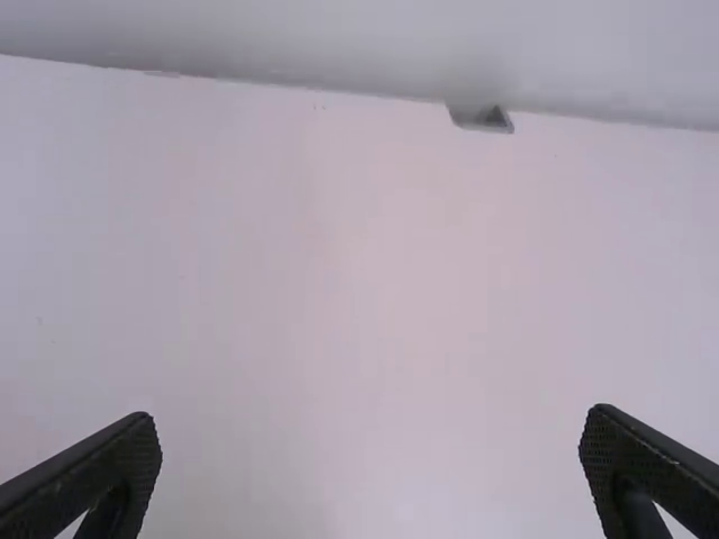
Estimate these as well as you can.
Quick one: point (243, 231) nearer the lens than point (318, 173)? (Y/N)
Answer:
Y
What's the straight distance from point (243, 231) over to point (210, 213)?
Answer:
2.2cm
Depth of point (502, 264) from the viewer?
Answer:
32.1cm
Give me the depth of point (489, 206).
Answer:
35.0cm
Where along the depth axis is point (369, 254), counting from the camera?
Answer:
28.6cm
